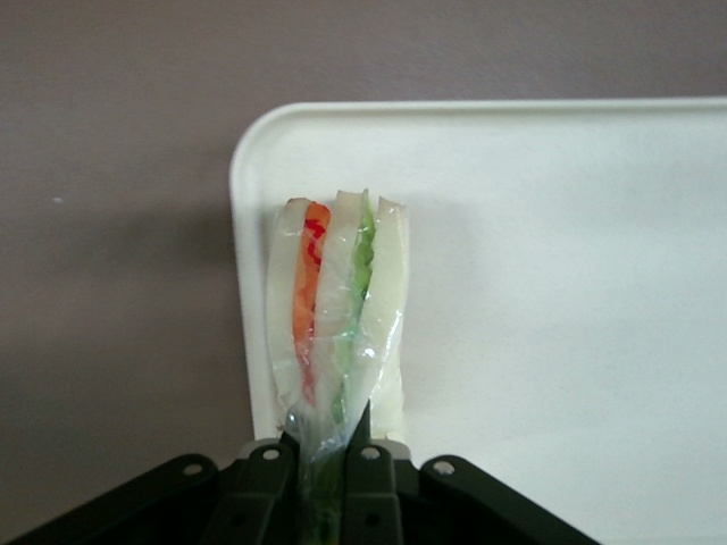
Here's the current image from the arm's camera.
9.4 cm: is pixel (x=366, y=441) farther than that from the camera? yes
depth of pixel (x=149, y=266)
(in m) Roughly 0.216 m.
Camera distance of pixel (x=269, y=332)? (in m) 0.136 m, roughly.
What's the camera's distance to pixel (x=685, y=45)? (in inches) Maybe 7.9 in.
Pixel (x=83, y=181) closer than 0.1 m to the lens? no
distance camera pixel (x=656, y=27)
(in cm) Around 19.9 cm.
